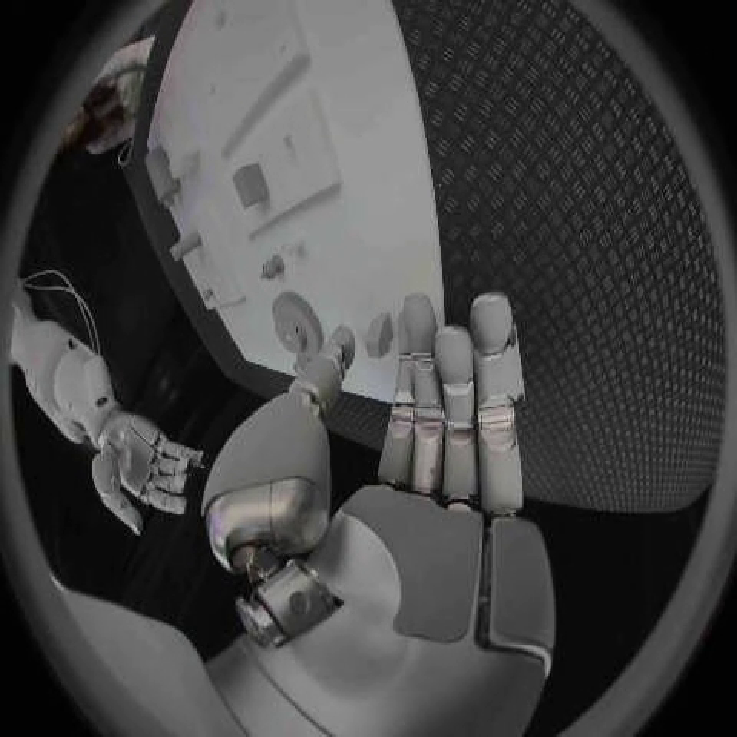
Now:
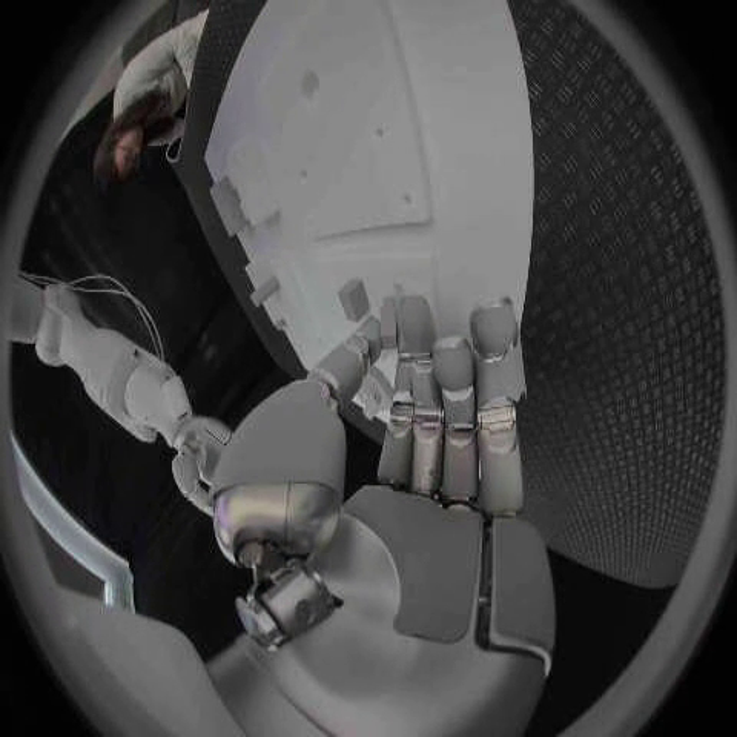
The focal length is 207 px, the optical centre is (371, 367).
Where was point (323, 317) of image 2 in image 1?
[240, 257]
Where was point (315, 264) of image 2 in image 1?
[227, 190]
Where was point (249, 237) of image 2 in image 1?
[181, 208]
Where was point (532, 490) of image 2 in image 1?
[518, 410]
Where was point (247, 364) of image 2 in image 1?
[204, 392]
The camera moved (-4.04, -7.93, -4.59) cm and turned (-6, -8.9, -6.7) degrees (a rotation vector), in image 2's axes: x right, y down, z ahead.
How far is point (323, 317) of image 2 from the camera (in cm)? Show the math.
In image 1: (240, 257)
Lens distortion: too large to triangulate
Depth by eye: about 23.4 cm
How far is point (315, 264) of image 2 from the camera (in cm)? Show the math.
In image 1: (227, 190)
Lens distortion: too large to triangulate
Depth by eye: about 18.4 cm
